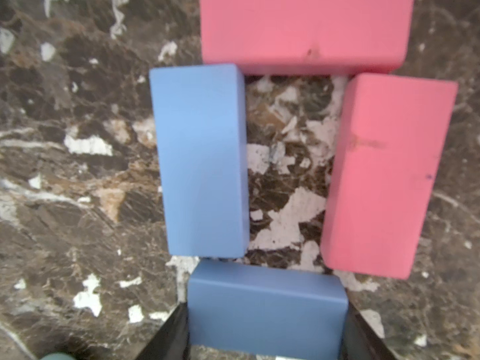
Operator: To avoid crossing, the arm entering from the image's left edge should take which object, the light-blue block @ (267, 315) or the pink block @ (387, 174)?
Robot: The light-blue block
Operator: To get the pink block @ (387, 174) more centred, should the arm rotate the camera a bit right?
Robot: Yes
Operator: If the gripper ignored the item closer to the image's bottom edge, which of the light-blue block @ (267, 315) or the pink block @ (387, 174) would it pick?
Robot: The pink block
